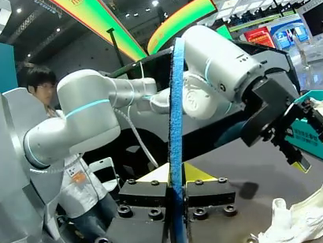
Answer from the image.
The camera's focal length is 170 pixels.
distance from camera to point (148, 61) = 2.6 m.
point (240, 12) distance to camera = 6.3 m.
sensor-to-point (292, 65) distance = 2.3 m.
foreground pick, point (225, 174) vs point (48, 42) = Point (225, 174).
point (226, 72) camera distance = 0.3 m.
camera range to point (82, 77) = 0.3 m.
